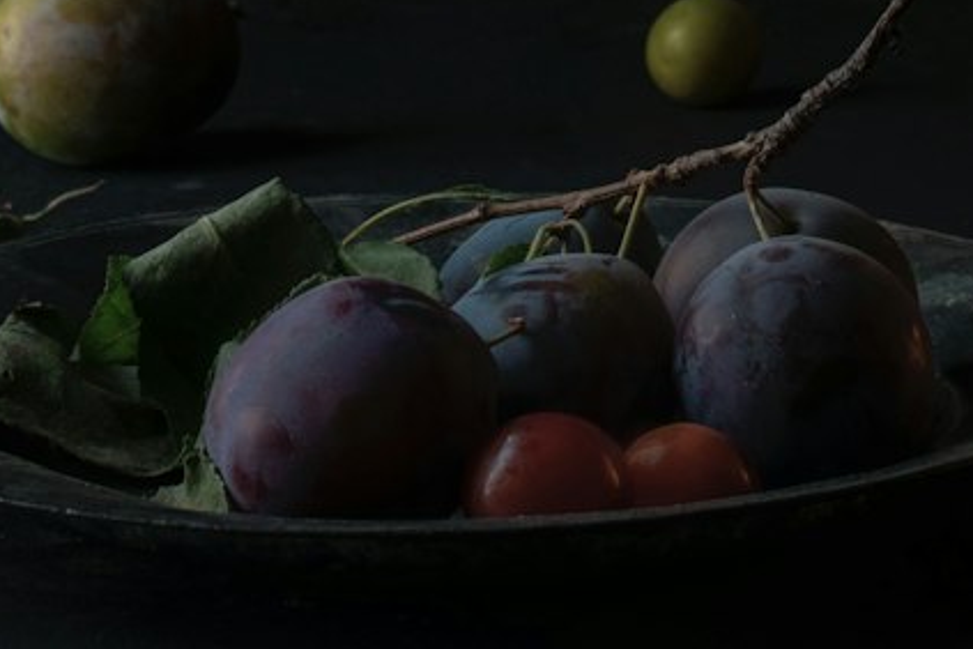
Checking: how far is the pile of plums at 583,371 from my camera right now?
76.2 cm.
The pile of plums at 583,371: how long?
10.6 cm.
